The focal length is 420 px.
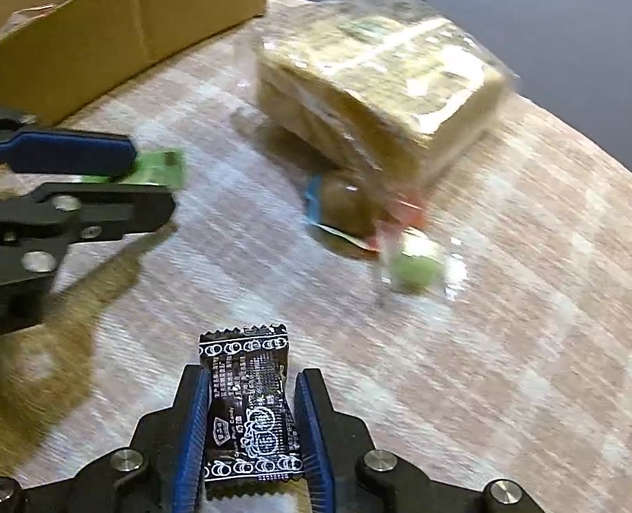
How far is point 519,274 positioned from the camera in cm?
15.9

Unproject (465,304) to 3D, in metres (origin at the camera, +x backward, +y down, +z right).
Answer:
(-0.150, 0.017, 0.056)

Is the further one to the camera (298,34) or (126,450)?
(298,34)

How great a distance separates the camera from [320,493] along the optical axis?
7.5 cm

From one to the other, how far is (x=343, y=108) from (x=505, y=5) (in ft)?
1.814

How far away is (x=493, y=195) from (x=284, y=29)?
0.374 ft

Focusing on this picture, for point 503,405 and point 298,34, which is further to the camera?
point 298,34

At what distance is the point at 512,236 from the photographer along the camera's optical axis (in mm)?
169

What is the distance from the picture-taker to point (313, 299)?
145 mm

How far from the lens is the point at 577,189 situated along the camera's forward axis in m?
0.191

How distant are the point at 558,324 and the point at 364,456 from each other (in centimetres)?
11.4

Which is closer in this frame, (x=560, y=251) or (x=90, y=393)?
(x=90, y=393)

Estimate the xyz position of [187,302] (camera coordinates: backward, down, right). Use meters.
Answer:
(-0.140, 0.016, -0.044)

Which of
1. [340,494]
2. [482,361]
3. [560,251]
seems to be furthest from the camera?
[560,251]

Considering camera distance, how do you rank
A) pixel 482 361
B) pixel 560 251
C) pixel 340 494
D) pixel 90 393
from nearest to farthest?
pixel 340 494 → pixel 90 393 → pixel 482 361 → pixel 560 251

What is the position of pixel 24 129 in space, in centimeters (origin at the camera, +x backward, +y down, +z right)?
(-11.8, -4.7, -10.0)

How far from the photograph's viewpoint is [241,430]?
0.360 feet

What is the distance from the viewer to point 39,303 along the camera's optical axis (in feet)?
0.273

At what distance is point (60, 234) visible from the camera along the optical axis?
0.097 metres

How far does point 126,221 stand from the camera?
12.4 centimetres

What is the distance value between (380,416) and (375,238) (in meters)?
0.064

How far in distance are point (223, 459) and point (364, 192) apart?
10.0 centimetres

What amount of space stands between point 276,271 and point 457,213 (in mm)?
81
